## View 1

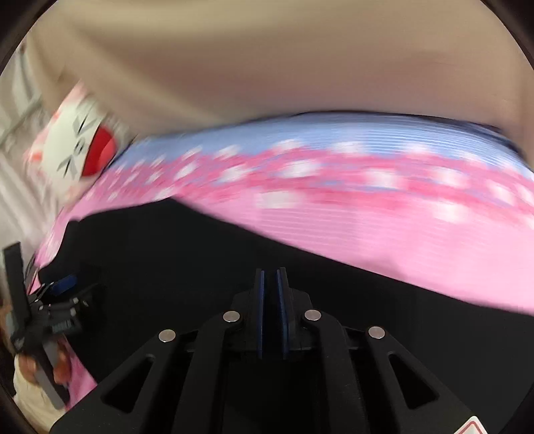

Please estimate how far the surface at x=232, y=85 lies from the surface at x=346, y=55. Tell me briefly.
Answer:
About 18.8 centimeters, straight-line.
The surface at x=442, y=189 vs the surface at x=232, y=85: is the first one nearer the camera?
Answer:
yes
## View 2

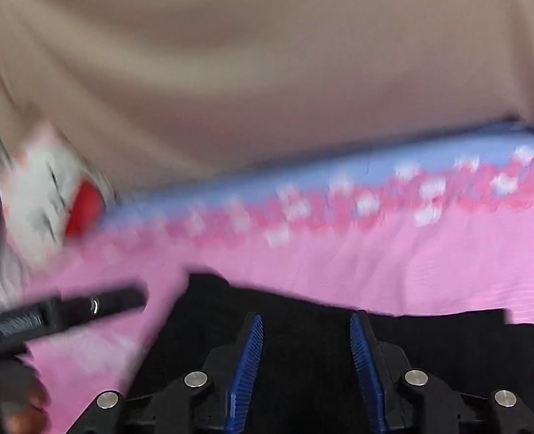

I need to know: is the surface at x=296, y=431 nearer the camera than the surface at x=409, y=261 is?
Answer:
yes
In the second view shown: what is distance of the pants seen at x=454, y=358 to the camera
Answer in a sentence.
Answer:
That's 16.2 centimeters.
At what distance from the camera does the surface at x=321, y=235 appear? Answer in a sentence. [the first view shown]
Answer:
It's about 19.0 centimeters away.
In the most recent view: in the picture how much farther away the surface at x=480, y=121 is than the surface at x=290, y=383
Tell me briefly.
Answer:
Roughly 17.7 centimeters.
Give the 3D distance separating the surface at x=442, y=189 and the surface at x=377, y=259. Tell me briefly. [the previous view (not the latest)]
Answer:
Just about 13.6 centimeters.
